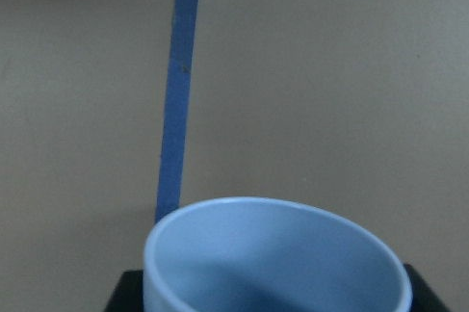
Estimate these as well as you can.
Prompt: Q: lateral offset of the cup at [247, 273] from the end effector's fingertips. Give it in cm. Reply in plain English.
Response: Lining my fingers up with the cup at [247, 273] takes a sideways move of 0.6 cm left.

